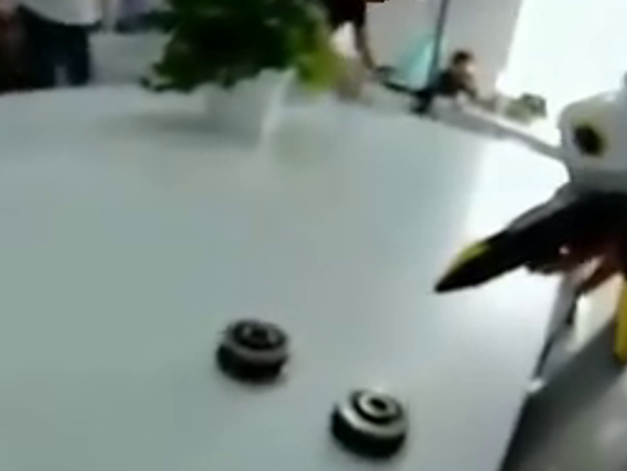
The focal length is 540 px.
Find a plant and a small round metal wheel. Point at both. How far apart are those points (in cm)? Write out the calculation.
Plant: pixel (233, 31), depth ~ 79.0 cm
Small round metal wheel: pixel (367, 419), depth ~ 27.5 cm
Offset across the image ~ 52.5 cm
Depth offset = 79.0 - 27.5 = 51.5 cm
Distance = sqrt(offset across the image**2 + depth offset**2) = sqrt(52.5**2 + 51.5**2) = 73.5 cm
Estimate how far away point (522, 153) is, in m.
1.556
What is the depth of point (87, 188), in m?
0.575
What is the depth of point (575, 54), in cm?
375.9
